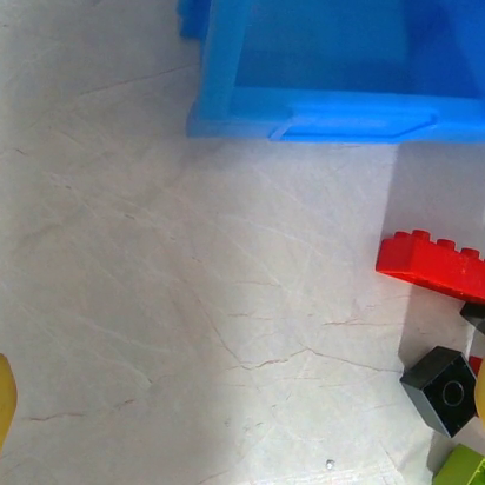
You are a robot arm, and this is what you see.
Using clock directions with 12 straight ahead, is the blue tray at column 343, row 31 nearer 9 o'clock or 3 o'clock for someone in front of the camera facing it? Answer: 9 o'clock.
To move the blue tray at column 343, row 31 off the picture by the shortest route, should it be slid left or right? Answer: Right.
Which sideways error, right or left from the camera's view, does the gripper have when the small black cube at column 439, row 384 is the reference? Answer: Left.
